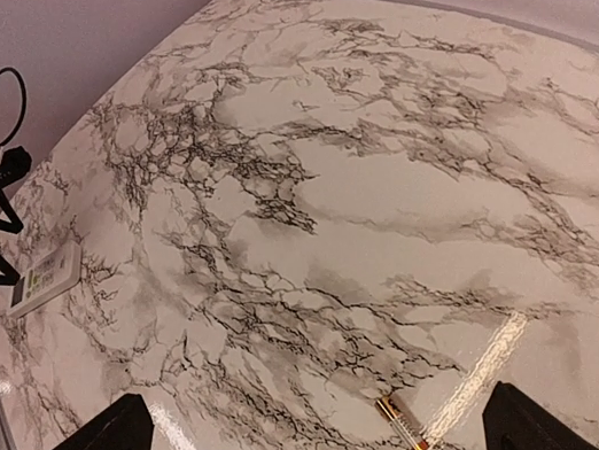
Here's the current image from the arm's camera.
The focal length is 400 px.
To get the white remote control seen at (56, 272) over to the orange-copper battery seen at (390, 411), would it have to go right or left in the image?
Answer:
right
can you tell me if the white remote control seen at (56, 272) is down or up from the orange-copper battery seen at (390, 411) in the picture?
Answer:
up
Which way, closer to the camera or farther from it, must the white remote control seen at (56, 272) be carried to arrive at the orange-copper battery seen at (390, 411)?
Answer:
closer
